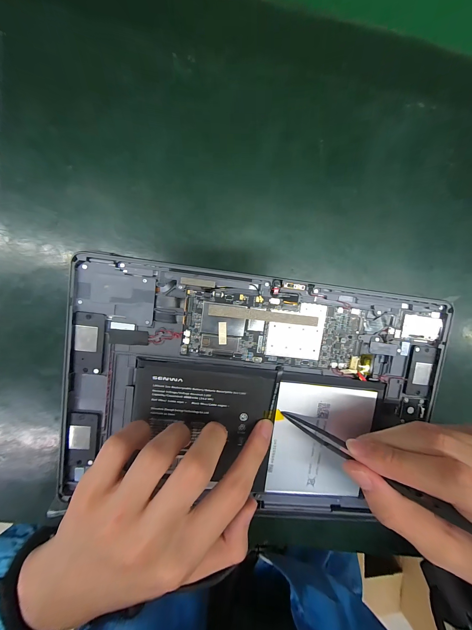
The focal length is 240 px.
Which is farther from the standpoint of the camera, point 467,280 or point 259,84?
point 467,280

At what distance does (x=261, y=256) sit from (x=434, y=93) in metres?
0.163

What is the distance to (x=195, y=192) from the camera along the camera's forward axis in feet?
0.548

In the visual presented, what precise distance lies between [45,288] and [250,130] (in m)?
0.179

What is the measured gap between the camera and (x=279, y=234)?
0.173m

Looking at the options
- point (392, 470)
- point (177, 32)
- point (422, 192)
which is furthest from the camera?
point (422, 192)

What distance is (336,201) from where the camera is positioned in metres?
0.172

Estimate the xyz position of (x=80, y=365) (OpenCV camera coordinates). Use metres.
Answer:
(-0.100, 0.032, 0.155)

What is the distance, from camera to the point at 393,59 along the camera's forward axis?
160mm

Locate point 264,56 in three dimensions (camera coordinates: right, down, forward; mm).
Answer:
(19, -173, 161)

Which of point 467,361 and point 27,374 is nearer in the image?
point 27,374

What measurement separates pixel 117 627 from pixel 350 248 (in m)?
0.325

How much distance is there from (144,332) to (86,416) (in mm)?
69

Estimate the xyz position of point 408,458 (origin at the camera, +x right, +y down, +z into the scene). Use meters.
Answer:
(0.085, 0.071, 0.118)

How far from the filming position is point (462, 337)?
7.61 inches

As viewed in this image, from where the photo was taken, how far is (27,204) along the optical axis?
0.158 meters

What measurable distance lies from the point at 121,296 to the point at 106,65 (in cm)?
14.6

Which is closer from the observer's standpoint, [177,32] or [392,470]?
[392,470]

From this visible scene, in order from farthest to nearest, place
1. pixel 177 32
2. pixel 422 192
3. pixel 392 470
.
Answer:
pixel 422 192, pixel 177 32, pixel 392 470

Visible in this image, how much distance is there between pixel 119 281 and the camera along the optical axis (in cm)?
15.0

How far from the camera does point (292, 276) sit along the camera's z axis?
0.178 metres

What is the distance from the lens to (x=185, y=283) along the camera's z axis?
0.155 m

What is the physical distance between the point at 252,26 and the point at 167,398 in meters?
0.255
